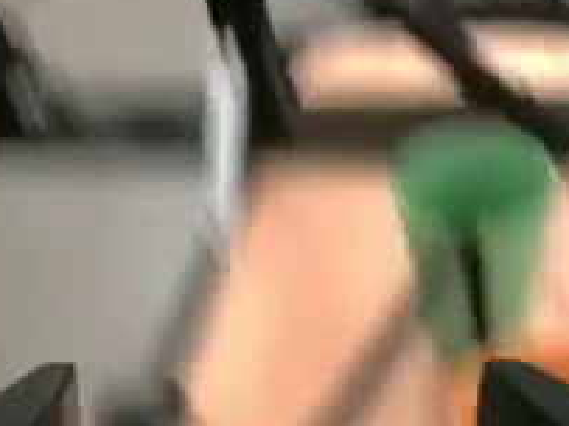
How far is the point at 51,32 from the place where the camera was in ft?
9.84

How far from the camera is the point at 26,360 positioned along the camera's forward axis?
1.80m

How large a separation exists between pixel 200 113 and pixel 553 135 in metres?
0.29

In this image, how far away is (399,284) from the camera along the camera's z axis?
637 mm

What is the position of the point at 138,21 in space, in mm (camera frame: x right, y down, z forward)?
(-479, -620, 2929)

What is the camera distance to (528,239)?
1.580 feet

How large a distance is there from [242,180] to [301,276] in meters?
0.09

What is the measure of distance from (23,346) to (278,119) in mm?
1269

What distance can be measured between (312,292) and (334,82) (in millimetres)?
245

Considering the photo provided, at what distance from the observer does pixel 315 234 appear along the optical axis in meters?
0.69

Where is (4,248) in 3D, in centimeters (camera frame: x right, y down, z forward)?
(-67.4, 8.4, 211.6)

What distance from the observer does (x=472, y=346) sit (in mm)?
544

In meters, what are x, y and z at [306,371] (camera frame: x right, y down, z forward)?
(0.013, 0.102, 0.587)

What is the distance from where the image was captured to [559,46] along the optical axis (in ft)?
2.70

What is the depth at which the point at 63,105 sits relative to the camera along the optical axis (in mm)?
842

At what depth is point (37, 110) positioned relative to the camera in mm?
806

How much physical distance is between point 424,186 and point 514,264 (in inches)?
2.78
